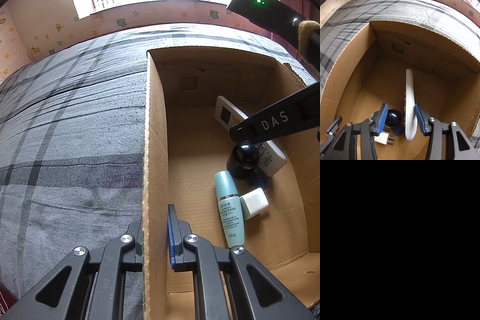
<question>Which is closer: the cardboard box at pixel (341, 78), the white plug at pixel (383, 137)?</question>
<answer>The cardboard box is in front.</answer>
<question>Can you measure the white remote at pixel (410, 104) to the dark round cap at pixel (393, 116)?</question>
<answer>Straight line: 0.04 meters.</answer>
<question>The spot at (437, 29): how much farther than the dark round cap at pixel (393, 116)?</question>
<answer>Looks like 0.10 meters.</answer>
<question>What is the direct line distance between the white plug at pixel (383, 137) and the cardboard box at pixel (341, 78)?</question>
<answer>I get 0.14 meters.</answer>
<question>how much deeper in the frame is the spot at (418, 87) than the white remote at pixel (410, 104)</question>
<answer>0.07 meters farther.</answer>
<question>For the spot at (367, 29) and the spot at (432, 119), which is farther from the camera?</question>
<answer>It would be the spot at (367, 29).</answer>
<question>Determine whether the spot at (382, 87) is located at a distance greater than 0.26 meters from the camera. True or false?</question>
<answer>False.</answer>
